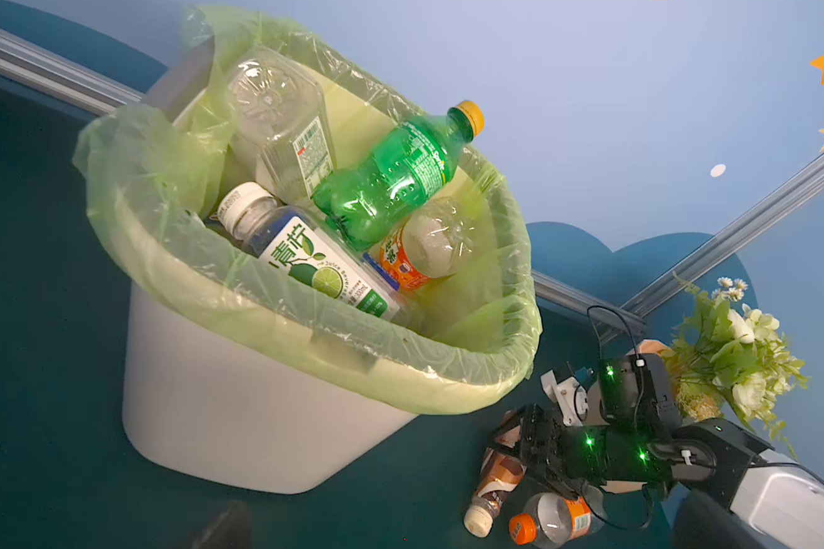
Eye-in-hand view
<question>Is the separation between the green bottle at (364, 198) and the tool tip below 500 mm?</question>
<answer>yep</answer>
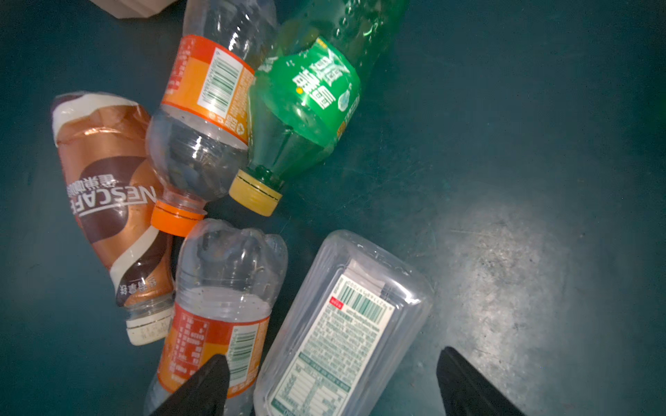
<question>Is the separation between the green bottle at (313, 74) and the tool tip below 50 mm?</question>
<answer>nope</answer>
